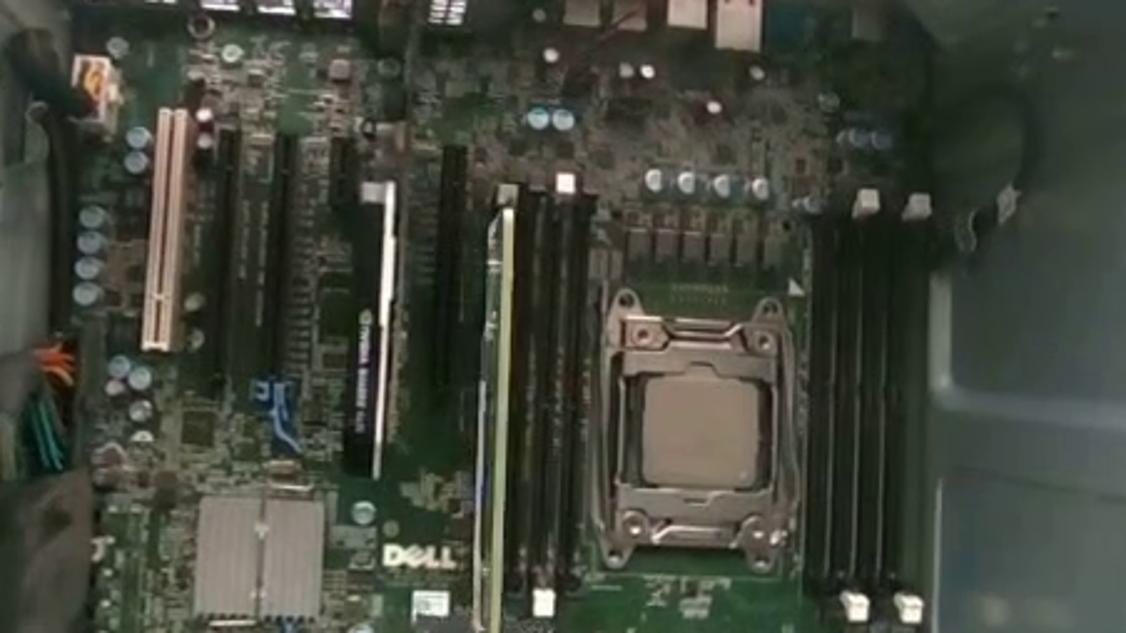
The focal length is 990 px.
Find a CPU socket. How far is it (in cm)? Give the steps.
Pixel: (698, 469)
Endpoints: (692, 547), (700, 320)
Span in the image = √((700 − 692)² + (547 − 320)²) = 227 px
Real span ≈ 8.3 cm
Distance = focal length × real span ÷ span in the image = 990 × 8.3 ÷ 227 = 36.2 cm
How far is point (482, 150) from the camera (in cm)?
37.0
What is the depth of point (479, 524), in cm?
35.8
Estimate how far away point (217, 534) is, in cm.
34.5
